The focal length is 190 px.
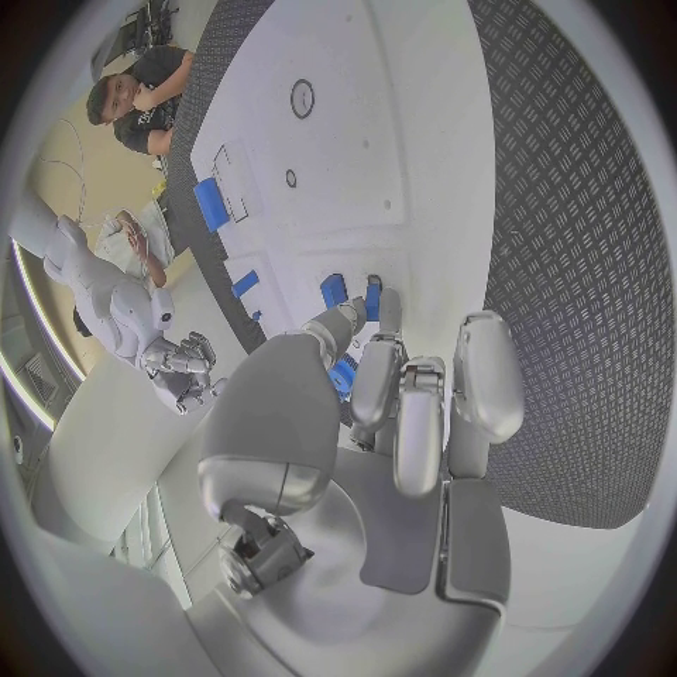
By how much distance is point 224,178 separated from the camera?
0.162 meters

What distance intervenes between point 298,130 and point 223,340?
4.327ft

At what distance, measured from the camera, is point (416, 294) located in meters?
0.127

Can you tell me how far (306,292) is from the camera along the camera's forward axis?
0.208 m

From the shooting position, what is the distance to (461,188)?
0.248 ft

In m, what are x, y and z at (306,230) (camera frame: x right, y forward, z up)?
(-0.030, 0.151, 0.075)

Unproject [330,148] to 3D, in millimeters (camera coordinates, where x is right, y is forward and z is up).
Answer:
(-7, 100, 99)

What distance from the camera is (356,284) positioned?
0.153 metres

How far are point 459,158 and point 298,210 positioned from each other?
0.123m

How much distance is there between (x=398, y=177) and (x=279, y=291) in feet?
0.633

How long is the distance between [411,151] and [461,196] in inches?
1.30

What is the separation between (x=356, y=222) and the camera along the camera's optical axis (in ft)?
0.396

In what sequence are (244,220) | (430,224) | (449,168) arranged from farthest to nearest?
1. (244,220)
2. (430,224)
3. (449,168)

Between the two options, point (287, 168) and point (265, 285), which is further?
point (265, 285)

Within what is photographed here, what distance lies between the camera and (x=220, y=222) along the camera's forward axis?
0.219m

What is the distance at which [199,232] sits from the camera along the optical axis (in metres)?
0.372

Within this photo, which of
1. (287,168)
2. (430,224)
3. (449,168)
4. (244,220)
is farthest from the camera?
(244,220)

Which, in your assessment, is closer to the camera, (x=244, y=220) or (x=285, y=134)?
(x=285, y=134)

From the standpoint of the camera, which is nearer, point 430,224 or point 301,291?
point 430,224

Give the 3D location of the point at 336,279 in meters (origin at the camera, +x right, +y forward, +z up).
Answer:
(-0.004, 0.151, 0.039)

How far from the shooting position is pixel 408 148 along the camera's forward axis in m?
0.080

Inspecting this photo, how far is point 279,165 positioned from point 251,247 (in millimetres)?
125

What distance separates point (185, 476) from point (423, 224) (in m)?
1.740
